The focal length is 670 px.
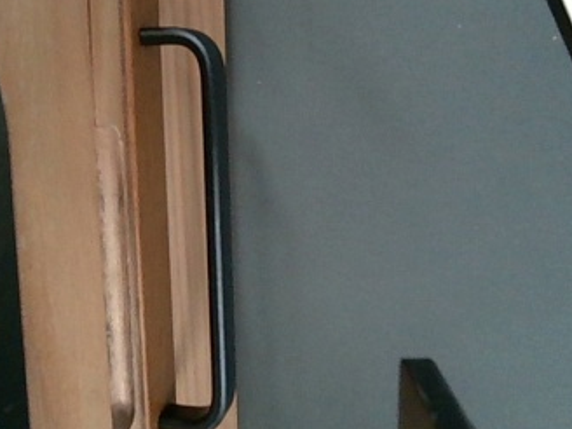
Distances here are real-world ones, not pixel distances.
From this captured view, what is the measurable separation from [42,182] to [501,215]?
260 mm

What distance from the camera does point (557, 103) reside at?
1.166ft

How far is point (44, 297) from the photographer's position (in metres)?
0.204

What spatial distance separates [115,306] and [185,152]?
0.266ft

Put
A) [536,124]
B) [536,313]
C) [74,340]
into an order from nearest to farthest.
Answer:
[74,340]
[536,124]
[536,313]

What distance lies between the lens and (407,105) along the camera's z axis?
1.221 feet

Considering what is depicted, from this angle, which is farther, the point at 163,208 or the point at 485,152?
the point at 485,152

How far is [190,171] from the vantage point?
0.307 m

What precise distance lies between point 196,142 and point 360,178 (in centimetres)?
11.4

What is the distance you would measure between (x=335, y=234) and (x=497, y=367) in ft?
0.381

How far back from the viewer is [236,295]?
424 mm

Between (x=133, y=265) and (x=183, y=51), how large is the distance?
3.90 inches

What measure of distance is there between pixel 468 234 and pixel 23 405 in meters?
0.294

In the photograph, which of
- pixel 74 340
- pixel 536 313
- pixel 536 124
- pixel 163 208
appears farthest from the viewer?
pixel 536 313

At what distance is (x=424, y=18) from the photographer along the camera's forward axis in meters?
0.358

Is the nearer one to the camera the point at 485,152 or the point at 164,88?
the point at 164,88

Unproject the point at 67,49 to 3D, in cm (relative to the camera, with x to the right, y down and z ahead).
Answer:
(-7.1, -5.3, 20.9)

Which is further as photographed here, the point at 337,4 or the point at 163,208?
the point at 337,4

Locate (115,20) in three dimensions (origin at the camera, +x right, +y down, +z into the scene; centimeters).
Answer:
(-6.2, -7.1, 23.7)

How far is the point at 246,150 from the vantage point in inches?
15.69

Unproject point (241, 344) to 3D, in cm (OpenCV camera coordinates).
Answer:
(-2.9, 8.0, 43.1)

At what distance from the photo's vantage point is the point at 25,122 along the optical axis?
18.9cm

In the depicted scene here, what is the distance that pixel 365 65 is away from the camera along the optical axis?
372 millimetres
